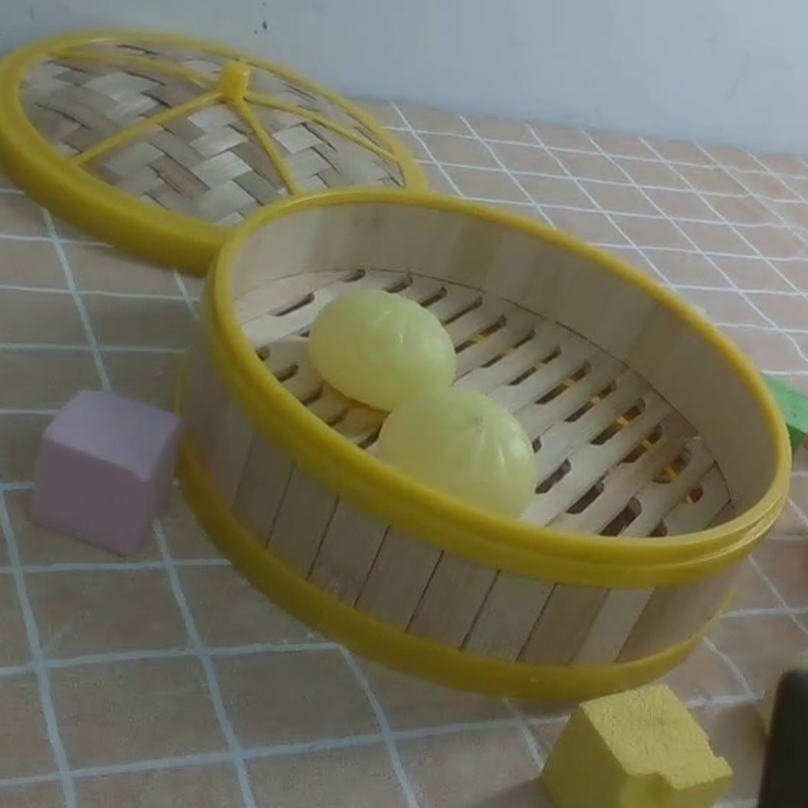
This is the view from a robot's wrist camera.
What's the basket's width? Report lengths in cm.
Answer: 19 centimetres
